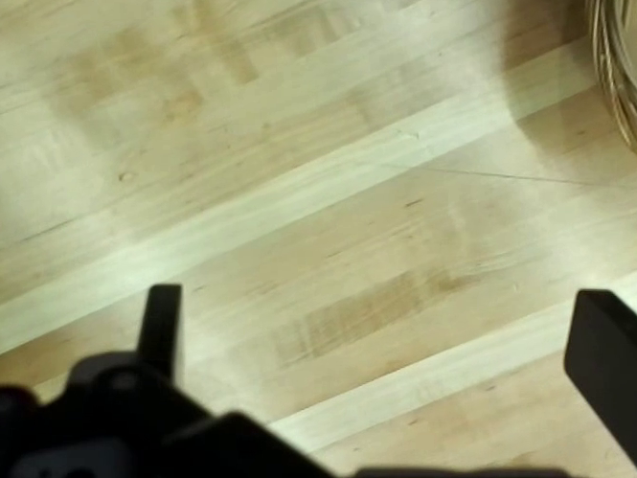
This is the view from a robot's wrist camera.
> What's the distance from my viewpoint to the point at [335, 400]? Answer in a sentence.
Its depth is about 420mm.
> What's the distance from my viewpoint to the point at [587, 437]? Answer in a sentence.
Its depth is about 441mm.
> What's the distance from my viewpoint to the point at [167, 66]? Answer in a sentence.
Its depth is about 370mm.
> What's the distance from my viewpoint to the point at [27, 470]? Answer in a sentence.
Its depth is about 99mm.
> What's the distance from my viewpoint to the point at [265, 2]? Answer in a sentence.
Its depth is about 369mm.
